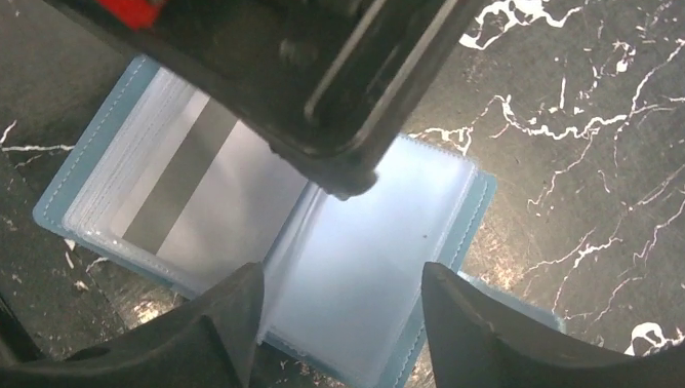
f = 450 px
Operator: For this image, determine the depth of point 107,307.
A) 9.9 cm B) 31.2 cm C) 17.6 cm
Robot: C
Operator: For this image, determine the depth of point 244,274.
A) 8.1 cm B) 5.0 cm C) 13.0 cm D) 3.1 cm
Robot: C
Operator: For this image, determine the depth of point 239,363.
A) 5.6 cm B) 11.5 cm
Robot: B
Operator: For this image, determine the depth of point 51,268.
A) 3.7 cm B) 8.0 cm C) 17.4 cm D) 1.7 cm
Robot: C
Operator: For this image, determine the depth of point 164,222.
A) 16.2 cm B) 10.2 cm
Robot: A
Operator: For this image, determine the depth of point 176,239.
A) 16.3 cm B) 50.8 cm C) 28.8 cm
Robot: A
